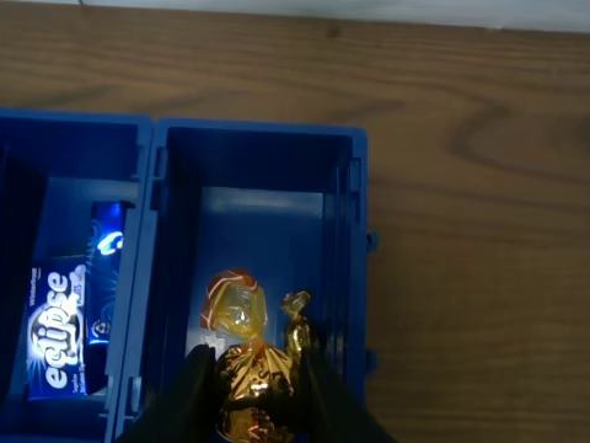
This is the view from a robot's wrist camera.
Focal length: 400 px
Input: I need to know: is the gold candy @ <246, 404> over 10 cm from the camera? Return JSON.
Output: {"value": false}
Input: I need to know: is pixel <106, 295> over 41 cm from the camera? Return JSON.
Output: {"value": false}
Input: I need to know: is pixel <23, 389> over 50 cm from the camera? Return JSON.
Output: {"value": false}
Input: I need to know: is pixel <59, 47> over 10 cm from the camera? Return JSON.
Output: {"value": true}
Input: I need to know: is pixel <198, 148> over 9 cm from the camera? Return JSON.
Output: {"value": true}
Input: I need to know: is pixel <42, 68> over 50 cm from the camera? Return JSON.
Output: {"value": false}
